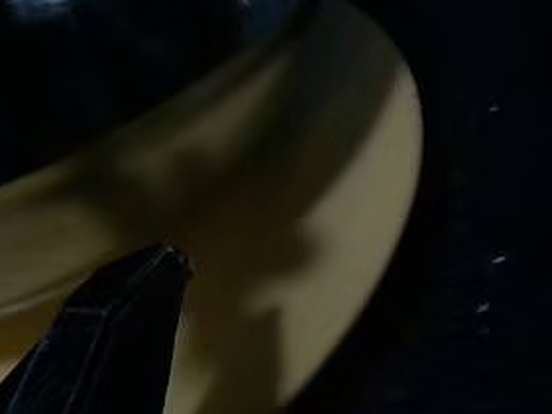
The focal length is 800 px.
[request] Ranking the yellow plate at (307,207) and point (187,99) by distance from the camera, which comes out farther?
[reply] the yellow plate at (307,207)
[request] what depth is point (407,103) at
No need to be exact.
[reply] about 7 in
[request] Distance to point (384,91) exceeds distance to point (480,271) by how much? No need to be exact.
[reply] about 1 in
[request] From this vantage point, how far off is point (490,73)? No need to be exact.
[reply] about 8 in
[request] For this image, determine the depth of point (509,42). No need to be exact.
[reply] about 9 in
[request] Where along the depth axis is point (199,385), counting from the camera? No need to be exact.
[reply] about 5 in
